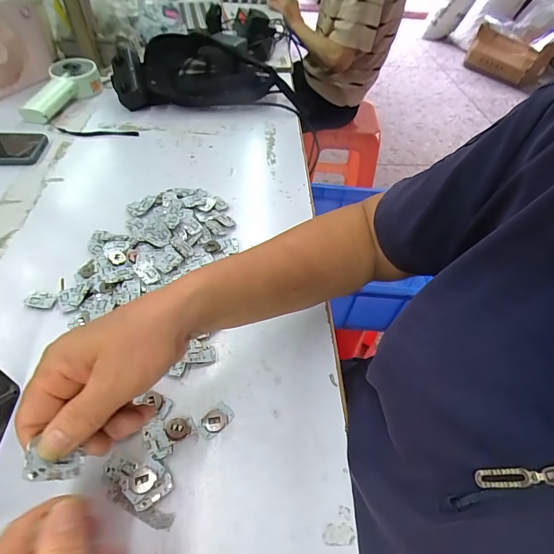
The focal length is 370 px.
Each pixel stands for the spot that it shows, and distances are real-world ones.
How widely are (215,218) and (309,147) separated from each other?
57.4 centimetres

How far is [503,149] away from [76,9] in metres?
0.762

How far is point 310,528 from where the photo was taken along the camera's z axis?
0.269m

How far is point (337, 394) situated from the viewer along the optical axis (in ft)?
1.099

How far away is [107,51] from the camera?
2.400 ft

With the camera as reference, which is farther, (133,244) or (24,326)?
(133,244)

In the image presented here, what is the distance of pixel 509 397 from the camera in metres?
0.179

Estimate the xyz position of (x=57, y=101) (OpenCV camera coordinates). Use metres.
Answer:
(-0.388, -0.311, 0.646)

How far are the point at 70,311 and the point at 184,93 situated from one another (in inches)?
18.17

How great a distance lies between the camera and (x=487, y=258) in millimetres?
204

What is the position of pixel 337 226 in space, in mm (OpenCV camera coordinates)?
(54, -45, 326)

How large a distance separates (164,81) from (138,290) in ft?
1.508

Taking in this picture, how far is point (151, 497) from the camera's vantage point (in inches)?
10.60

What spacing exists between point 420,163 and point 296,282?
2.043 m

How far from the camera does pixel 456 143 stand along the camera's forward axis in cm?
226.2

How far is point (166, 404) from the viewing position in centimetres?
31.8

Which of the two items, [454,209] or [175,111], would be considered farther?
[175,111]

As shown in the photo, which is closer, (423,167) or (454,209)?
(454,209)

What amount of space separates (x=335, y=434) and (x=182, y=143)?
0.493 metres

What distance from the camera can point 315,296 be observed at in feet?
1.075

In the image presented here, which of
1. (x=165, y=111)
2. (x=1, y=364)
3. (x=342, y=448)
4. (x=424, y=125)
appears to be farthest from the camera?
(x=424, y=125)

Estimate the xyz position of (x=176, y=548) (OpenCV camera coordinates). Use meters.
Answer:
(-0.071, 0.191, 0.257)

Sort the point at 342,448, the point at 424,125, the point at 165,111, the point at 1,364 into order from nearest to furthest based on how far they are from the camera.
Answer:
the point at 342,448
the point at 1,364
the point at 165,111
the point at 424,125
